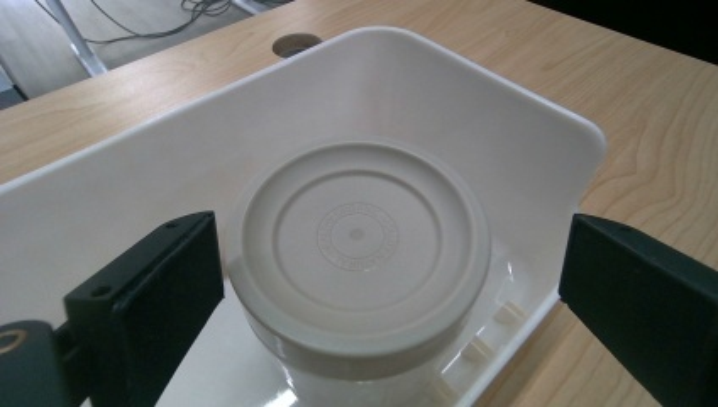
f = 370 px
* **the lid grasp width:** 7.4 centimetres
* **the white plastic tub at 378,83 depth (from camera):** 19.9 centimetres
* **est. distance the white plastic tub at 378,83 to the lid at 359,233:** 11.3 centimetres
